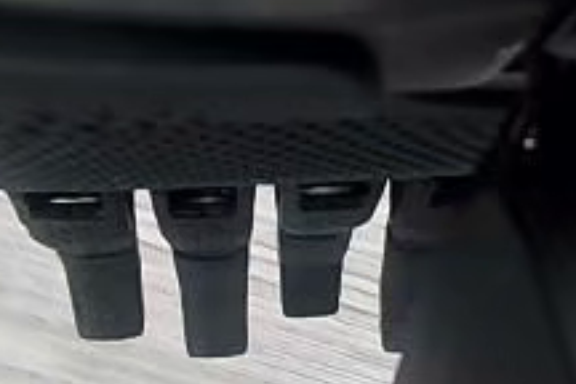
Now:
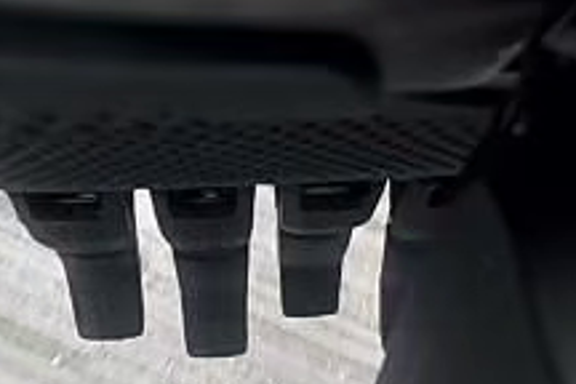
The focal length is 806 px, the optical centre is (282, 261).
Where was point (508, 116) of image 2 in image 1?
on the gripper
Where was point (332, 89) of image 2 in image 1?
on the gripper
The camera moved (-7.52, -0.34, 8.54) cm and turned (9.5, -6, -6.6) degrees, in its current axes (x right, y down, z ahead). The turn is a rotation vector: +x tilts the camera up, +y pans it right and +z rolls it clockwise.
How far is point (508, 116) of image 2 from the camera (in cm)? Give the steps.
In image 1: it moves with the camera, so can't triangulate
Depth by eye ≈ 6.6 cm
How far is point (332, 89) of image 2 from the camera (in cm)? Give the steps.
In image 1: it moves with the camera, so can't triangulate
Depth by eye ≈ 6.4 cm
